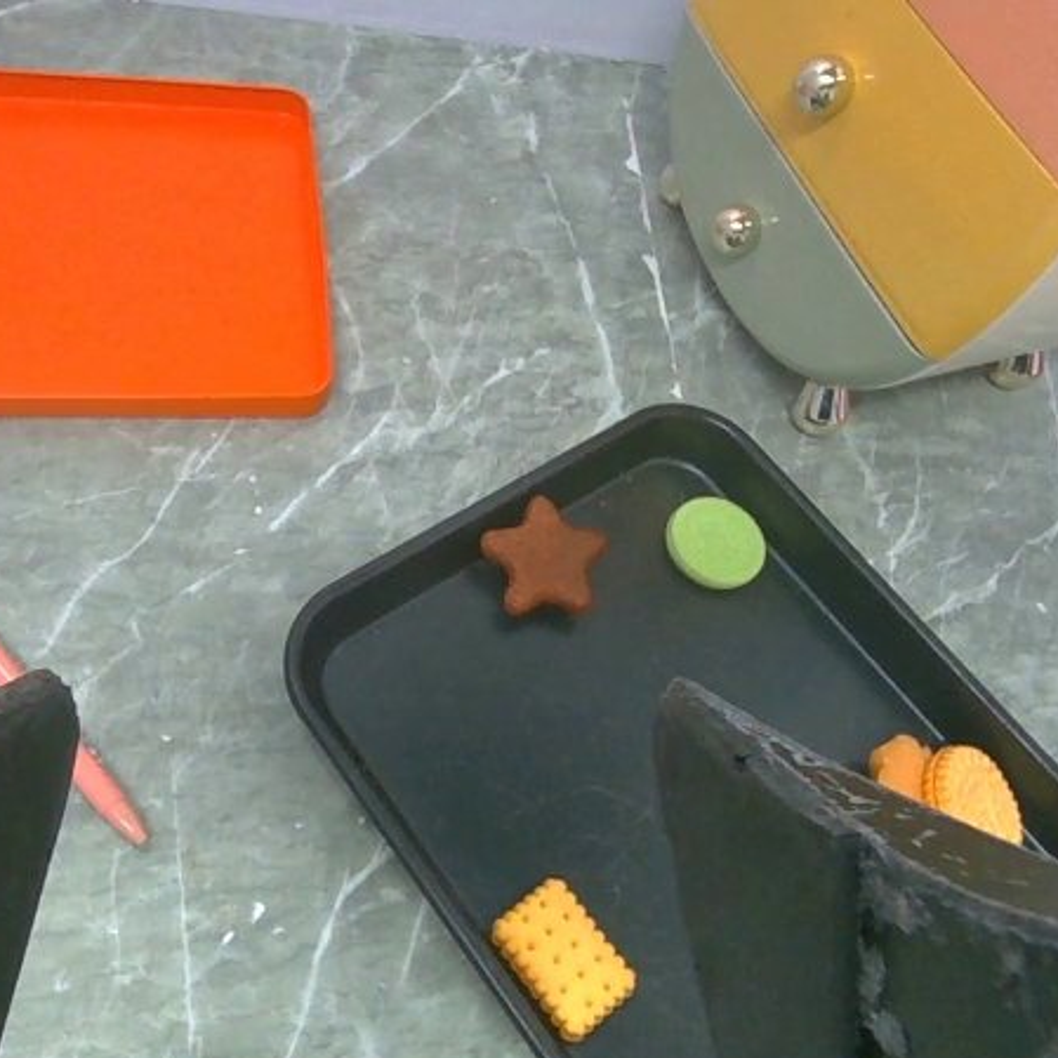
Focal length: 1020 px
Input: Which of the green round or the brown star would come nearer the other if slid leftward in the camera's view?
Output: the green round
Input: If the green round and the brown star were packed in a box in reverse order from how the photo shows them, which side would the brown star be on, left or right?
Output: right
